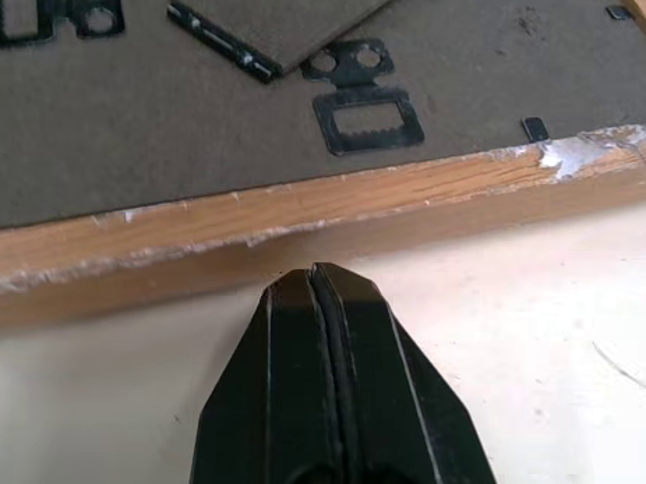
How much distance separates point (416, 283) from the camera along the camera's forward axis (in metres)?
0.12

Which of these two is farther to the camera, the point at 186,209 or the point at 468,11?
the point at 468,11

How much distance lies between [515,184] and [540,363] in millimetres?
38

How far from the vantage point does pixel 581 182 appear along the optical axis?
0.382 ft

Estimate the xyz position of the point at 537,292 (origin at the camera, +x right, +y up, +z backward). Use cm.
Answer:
(4.7, -1.1, -12.5)

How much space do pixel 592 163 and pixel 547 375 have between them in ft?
0.14

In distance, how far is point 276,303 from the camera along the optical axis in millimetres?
77

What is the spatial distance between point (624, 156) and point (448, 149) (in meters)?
0.04

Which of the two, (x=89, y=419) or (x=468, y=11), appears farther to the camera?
(x=468, y=11)

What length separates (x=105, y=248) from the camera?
86mm

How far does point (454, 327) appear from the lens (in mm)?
118

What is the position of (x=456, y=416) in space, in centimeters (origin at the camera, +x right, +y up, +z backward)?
(1.5, -2.0, -6.5)

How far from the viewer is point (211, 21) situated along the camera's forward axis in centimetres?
11.8

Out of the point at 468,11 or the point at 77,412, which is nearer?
the point at 77,412

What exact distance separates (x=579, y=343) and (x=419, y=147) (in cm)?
5.4

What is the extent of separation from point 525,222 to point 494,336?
0.093 ft

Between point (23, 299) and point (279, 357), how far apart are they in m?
0.05

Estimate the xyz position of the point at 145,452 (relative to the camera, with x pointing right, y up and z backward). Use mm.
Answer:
(-32, -38, -97)

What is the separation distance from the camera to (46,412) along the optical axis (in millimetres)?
97

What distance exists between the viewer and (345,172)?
0.350 ft

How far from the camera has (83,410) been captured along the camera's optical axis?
9.8 cm
